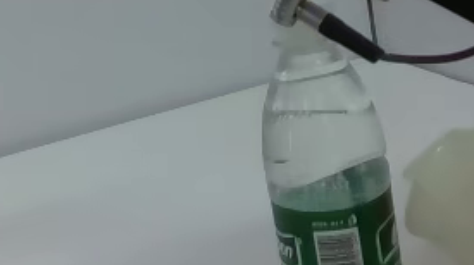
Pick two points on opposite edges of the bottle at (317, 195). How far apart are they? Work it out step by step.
Physical size ≈ 5.7 cm
Endpoints: (272, 202), (390, 184)
Size in the image = √((390 − 272)² + (202 − 184)²) = 119 px
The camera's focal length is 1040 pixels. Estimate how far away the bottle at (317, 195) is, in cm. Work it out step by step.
Depth = focal length × physical size ÷ size in the image = 1040 × 5.7 ÷ 119 = 49.8 cm
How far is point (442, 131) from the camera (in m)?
0.807
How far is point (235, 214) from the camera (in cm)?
72.0
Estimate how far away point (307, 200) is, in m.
0.496
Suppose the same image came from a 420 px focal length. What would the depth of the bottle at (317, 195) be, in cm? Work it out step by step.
Depth = focal length × physical size ÷ size in the image = 420 × 5.7 ÷ 119 = 20.1 cm
